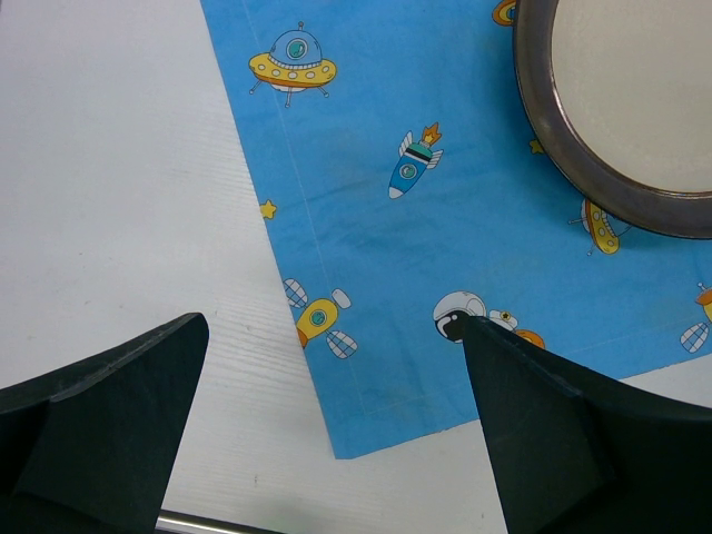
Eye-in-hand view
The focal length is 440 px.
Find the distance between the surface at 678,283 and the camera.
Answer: approx. 29.8 centimetres
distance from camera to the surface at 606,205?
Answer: approx. 26.1 centimetres
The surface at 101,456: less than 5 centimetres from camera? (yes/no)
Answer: no
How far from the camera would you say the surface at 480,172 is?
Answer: approx. 29.0 centimetres
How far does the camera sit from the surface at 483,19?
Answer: approx. 28.4 centimetres
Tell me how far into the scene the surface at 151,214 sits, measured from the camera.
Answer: approx. 29.0 centimetres
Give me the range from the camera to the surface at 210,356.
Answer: approx. 29.7 centimetres
